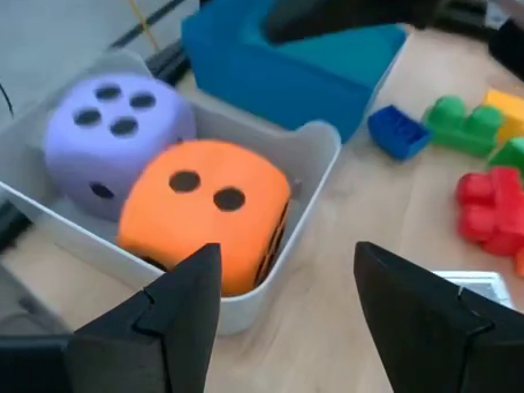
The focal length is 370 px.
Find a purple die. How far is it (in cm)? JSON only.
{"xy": [122, 116], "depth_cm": 23.5}
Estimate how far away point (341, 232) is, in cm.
29.1
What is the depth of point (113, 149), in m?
0.218
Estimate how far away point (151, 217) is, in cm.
18.6
